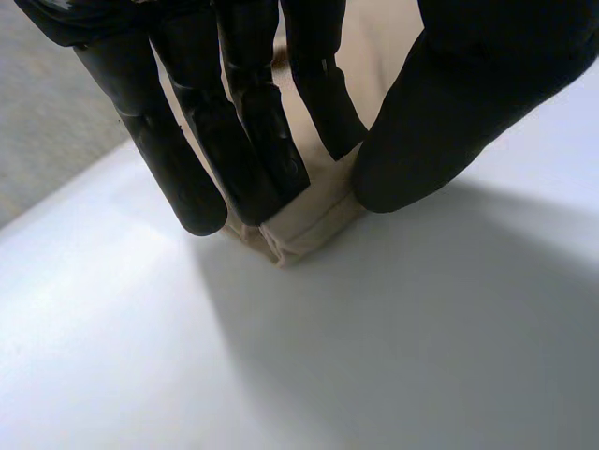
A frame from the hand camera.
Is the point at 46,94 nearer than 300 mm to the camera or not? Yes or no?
No

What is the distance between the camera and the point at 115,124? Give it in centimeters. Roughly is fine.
56

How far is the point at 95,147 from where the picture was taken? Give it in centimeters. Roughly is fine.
56

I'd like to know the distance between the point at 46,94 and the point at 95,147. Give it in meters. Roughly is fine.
0.09

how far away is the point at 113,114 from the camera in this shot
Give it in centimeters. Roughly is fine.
55

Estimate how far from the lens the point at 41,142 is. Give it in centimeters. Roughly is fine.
53

